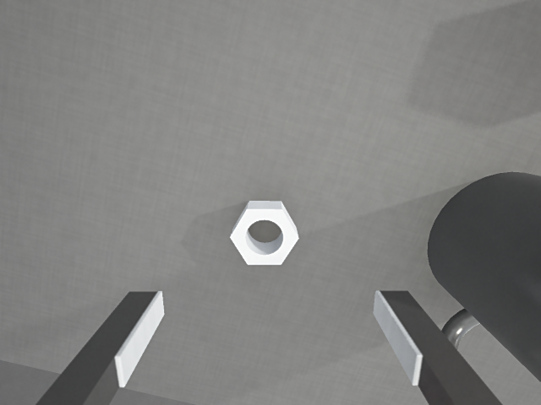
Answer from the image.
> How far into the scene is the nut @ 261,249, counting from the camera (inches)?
6.7
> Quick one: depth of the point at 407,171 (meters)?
0.169
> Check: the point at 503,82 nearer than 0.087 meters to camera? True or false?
false
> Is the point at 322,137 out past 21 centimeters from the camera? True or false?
false
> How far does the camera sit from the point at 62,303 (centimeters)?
19.2
